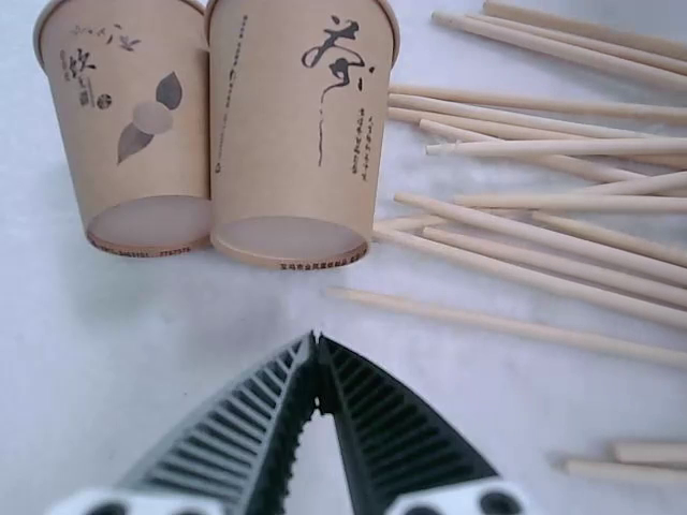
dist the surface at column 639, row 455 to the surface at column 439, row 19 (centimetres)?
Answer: Roughly 20.1 cm.
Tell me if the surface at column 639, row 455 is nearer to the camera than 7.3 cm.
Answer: No.
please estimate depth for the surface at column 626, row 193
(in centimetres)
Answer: Roughly 18.2 cm.
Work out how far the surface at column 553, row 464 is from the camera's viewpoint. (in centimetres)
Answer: Roughly 15.3 cm.
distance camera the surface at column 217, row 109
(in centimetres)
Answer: Roughly 16.2 cm.
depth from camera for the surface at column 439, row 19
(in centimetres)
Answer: Roughly 23.6 cm.
